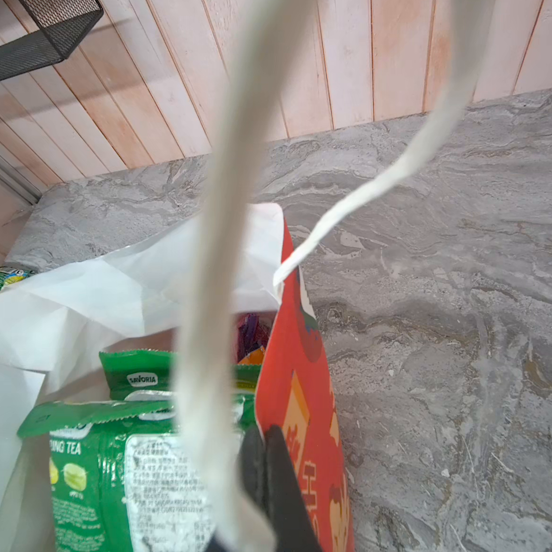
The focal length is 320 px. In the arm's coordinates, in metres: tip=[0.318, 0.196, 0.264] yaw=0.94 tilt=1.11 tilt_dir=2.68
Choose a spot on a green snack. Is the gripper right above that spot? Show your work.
Green snack: at (127, 491)
Where the gripper would land: (348, 481)
Error right in the image ≈ -0.076 m
Error up in the image ≈ -0.010 m
Image right, in the arm's axes = (cos(yaw), sin(yaw)) = (cos(0.94), sin(0.94)) = (0.590, 0.808)
Image up, in the arm's axes = (-sin(yaw), cos(yaw)) = (-0.808, 0.590)
Move = error right × image right + error up × image up = -0.076 × (0.590, 0.808) + (-0.010) × (-0.808, 0.590) = (-0.037, -0.067) m
New position = tip + move = (0.318, 0.196) + (-0.037, -0.067) = (0.281, 0.129) m
Length of the move = √((-0.037)² + (-0.067)²) = 0.077 m
Lined up (within 0.02 m)? 0.077 ≥ 0.02, so no
